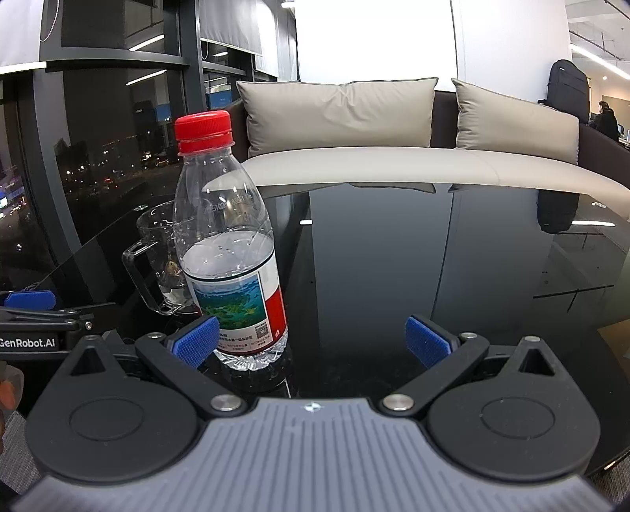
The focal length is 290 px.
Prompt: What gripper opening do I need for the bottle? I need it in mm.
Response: Approximately 63 mm

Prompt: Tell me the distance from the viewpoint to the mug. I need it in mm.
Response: Approximately 236 mm

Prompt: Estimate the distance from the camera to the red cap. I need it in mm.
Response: Approximately 144 mm

